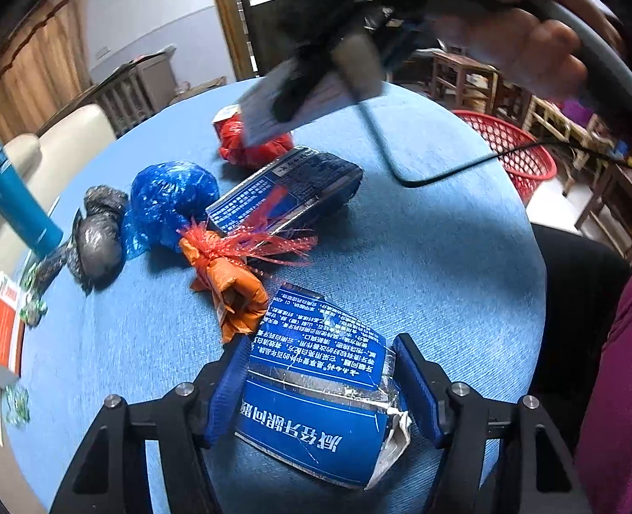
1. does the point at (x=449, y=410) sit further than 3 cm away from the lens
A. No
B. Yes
B.
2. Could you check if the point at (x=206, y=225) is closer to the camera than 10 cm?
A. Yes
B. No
B.
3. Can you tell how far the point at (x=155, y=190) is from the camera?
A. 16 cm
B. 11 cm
A.
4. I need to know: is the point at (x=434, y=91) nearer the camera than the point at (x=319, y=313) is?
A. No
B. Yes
A.
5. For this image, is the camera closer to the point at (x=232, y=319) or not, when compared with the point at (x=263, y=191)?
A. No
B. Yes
B.
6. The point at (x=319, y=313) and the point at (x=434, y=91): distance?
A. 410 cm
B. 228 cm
B.
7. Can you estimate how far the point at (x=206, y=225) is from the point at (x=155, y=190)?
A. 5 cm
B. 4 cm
A.
